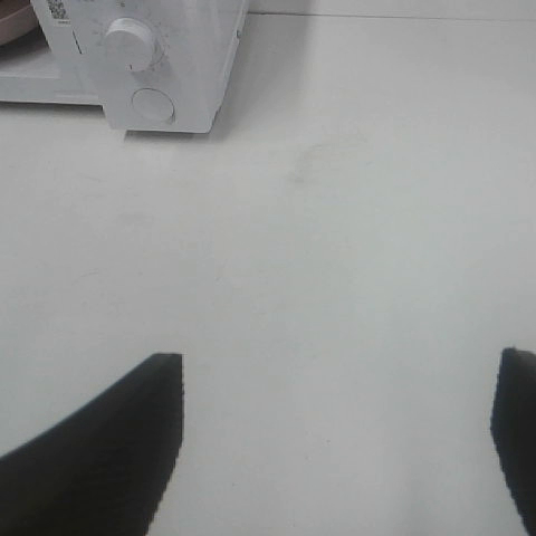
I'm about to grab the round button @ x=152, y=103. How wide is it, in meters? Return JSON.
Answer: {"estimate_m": 0.036}
